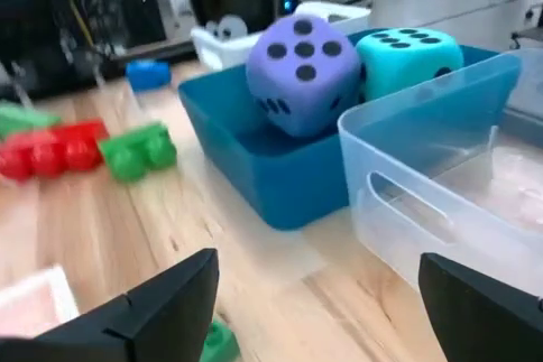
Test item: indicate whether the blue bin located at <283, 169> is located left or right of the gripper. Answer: left
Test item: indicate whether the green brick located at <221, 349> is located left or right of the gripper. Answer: left
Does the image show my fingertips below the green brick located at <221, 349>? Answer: no
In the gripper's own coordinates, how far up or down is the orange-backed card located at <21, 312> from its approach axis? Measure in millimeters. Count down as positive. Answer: 76
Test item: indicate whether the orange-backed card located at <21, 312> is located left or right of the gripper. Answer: left
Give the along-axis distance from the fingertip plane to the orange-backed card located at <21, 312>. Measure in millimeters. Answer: 77
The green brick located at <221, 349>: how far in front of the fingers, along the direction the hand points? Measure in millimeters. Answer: 47
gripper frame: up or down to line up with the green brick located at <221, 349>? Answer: down
